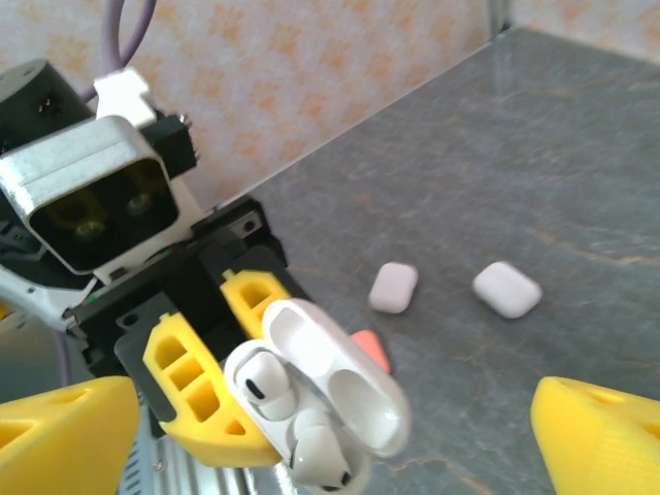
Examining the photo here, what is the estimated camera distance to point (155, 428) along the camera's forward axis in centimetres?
44.8

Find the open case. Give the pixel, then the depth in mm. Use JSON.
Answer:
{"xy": [340, 397], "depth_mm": 125}

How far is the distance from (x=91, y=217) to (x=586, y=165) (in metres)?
0.52

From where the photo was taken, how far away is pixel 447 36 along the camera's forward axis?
769mm

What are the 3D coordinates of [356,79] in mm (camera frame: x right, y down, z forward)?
(41, -304, 745)

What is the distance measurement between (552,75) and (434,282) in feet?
1.32

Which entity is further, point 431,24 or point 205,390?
point 431,24

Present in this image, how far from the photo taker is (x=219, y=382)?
14.0 cm

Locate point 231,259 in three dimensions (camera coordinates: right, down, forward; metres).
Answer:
(-0.043, 0.006, 0.167)

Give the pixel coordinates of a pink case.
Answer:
[369,349]

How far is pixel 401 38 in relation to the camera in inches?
28.91

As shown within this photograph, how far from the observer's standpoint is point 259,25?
2.043 feet

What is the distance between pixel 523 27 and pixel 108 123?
0.81m

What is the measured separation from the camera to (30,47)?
51.0 cm

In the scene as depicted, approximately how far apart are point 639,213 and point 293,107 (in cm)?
54.4

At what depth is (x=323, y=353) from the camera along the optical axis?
0.13 metres

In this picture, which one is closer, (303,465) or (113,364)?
(303,465)

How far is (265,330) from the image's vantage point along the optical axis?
0.451 ft
